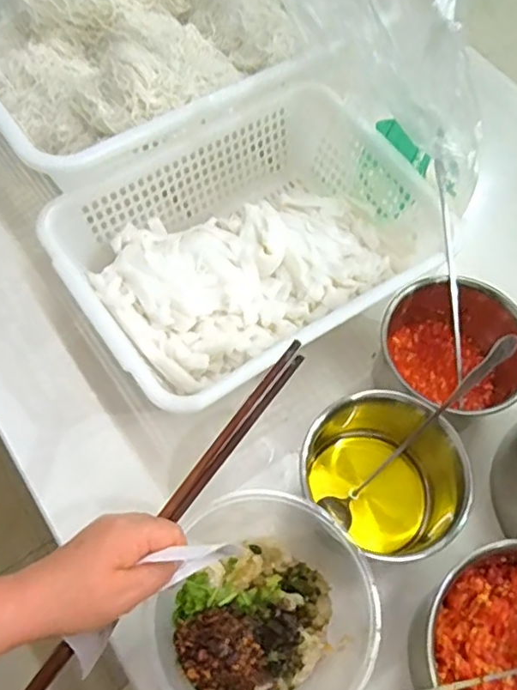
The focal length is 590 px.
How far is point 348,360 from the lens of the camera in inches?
24.71

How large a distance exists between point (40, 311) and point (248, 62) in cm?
40.5

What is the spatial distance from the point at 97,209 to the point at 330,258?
24.5cm

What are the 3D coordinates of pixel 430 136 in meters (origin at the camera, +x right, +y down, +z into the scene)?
(0.161, -0.194, 0.557)

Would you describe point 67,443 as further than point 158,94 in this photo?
No

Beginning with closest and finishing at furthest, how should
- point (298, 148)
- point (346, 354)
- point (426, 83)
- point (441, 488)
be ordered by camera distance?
point (426, 83) < point (441, 488) < point (346, 354) < point (298, 148)

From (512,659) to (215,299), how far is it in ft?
1.320

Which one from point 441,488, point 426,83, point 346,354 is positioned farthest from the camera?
point 346,354

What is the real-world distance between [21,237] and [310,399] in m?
0.390

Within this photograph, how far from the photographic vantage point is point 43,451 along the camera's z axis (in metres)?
0.574

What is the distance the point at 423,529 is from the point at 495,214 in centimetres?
41.4

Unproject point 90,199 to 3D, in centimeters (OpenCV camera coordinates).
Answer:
(-16.9, -14.6, 60.1)

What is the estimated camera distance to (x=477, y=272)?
2.533ft

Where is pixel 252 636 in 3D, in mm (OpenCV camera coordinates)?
(-5, 223, 451)

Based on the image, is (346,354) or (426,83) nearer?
(426,83)

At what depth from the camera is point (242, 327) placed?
0.560 metres

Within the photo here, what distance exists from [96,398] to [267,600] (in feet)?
0.851

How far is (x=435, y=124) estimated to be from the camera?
0.535m

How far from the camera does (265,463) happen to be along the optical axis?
0.582 metres

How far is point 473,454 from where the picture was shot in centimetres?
59.2

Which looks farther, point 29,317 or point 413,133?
point 29,317

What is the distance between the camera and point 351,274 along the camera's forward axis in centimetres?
60.1

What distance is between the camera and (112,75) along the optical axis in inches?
25.65
